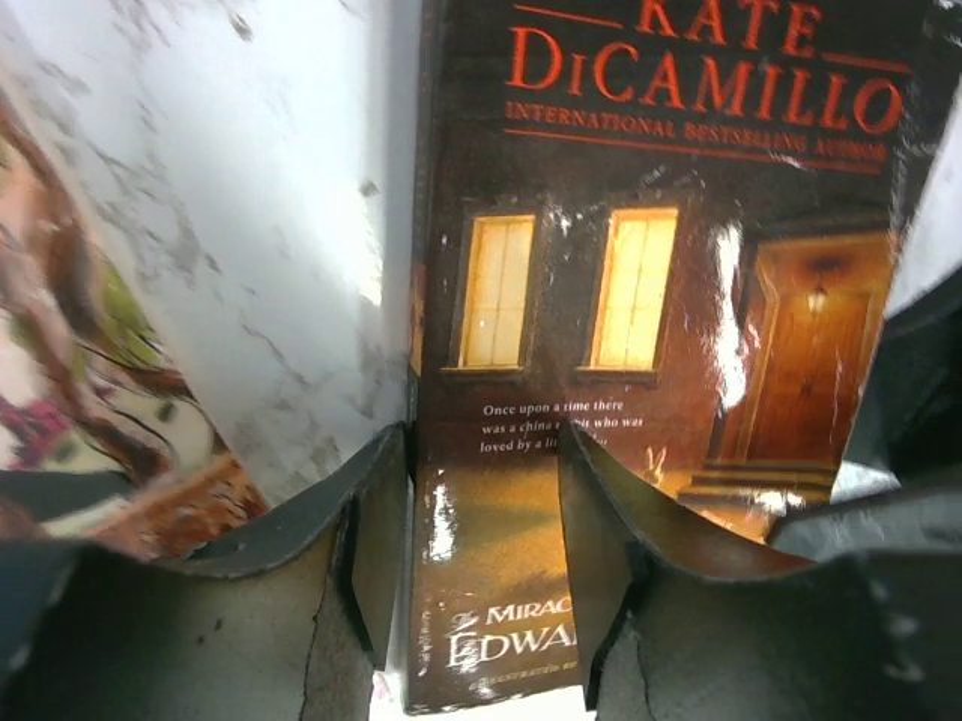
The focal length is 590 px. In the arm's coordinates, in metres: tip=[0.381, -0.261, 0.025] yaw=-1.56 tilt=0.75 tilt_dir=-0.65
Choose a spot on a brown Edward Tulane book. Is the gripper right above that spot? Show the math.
Brown Edward Tulane book: pixel (669, 187)
Where the gripper would land: (483, 436)
Error right in the image: about 0.040 m
Error up in the image: about 0.060 m
Image right, in the arm's axes = (cos(yaw), sin(yaw)) = (cos(-1.56), sin(-1.56)) = (0.011, -1.000)
Image up, in the arm's axes = (-sin(yaw), cos(yaw)) = (1.000, 0.011)
Move = error right * image right + error up * image up = 0.040 * (0.011, -1.000) + 0.060 * (1.000, 0.011) = (0.060, -0.039) m
Target = tip + move = (0.381, -0.261) + (0.060, -0.039) = (0.441, -0.300) m
Length of the move = sqrt(0.060^2 + (-0.039)^2) = 0.072 m
Lined up (within 0.02 m)? 0.072 >= 0.02, so no
